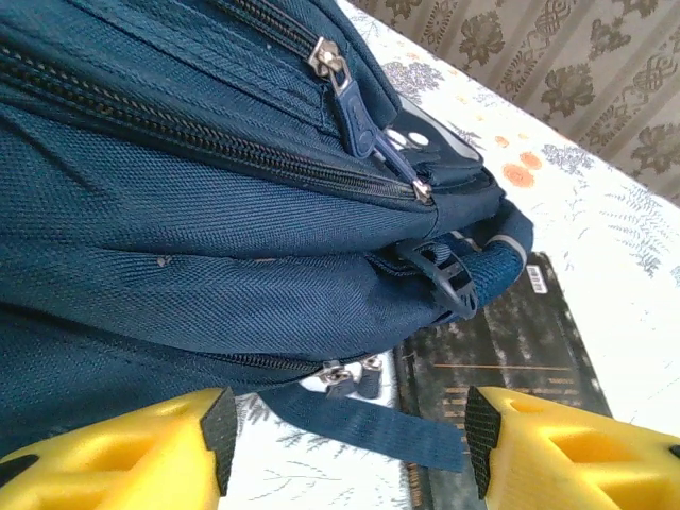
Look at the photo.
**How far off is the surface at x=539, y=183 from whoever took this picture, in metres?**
about 0.44 m

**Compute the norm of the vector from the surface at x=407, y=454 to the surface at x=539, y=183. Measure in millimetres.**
about 331 mm

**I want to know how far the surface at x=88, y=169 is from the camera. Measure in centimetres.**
about 10 cm

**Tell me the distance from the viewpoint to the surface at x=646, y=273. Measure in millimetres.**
about 400 mm

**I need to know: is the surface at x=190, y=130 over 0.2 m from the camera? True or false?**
false

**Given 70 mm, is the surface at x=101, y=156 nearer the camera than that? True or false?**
false

